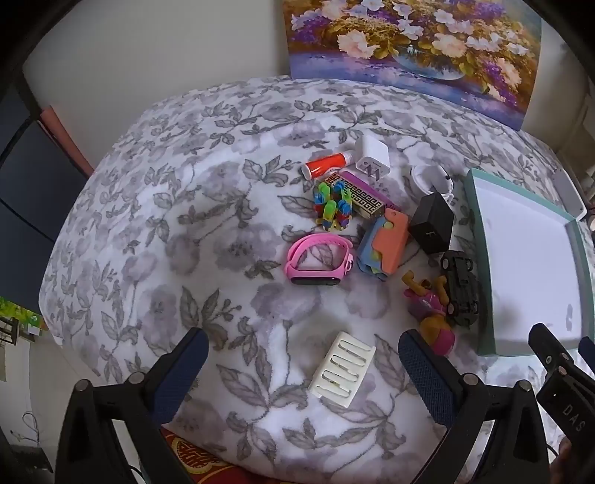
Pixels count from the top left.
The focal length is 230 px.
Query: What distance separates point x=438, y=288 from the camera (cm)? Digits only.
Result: 17.7
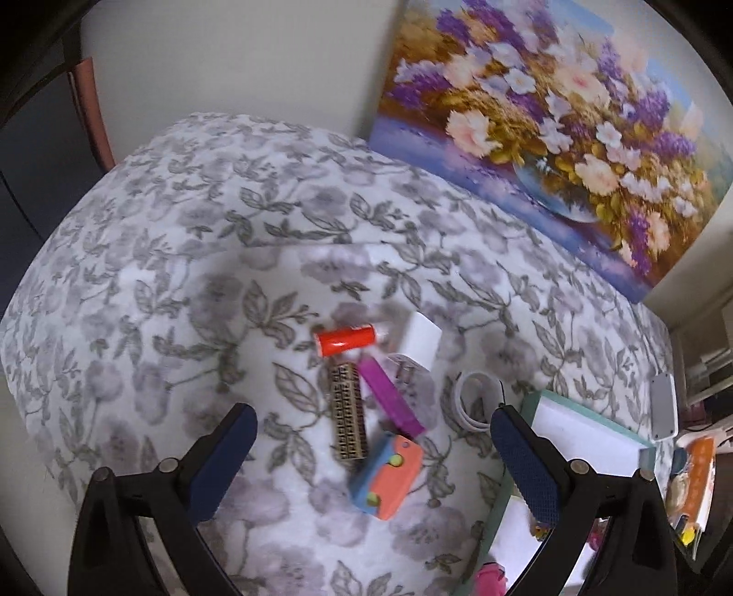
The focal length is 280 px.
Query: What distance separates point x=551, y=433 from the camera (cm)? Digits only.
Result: 24.2
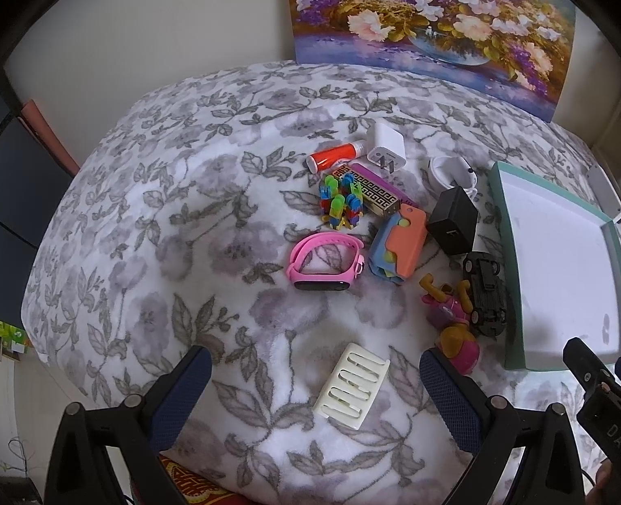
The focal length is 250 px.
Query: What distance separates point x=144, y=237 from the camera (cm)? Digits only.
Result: 25.6
